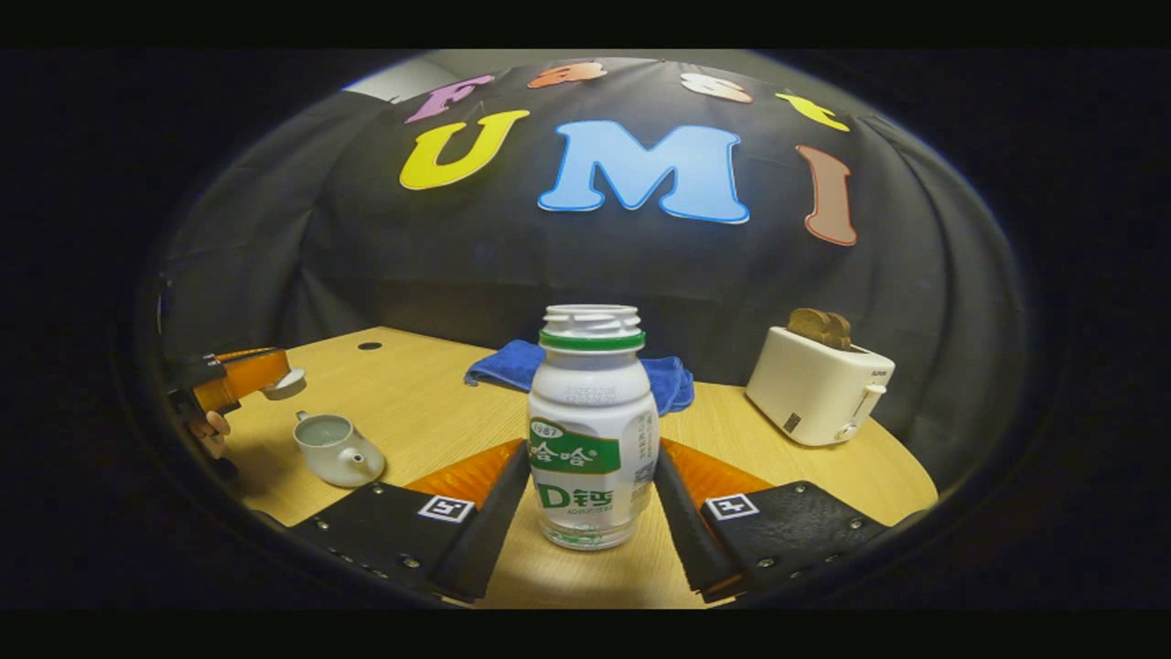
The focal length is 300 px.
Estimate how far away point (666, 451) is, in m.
0.134
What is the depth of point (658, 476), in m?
0.131
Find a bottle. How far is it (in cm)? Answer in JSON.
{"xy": [591, 401], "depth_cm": 10.9}
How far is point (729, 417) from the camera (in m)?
0.374
